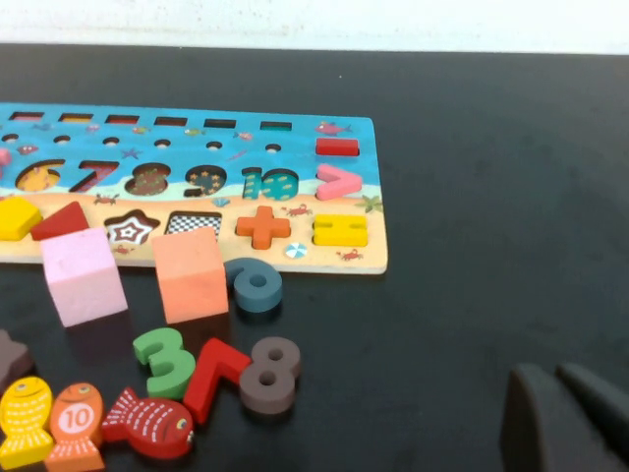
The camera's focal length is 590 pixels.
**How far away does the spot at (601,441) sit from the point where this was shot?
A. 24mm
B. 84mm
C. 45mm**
B. 84mm

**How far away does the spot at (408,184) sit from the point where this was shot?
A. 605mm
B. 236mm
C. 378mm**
C. 378mm

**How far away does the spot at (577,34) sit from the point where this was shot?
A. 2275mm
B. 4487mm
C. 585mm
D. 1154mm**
C. 585mm

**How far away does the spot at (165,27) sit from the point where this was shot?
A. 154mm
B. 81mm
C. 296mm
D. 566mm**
D. 566mm

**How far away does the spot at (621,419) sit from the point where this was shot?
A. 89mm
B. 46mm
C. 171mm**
A. 89mm

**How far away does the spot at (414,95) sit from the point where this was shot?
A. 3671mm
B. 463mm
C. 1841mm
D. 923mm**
B. 463mm

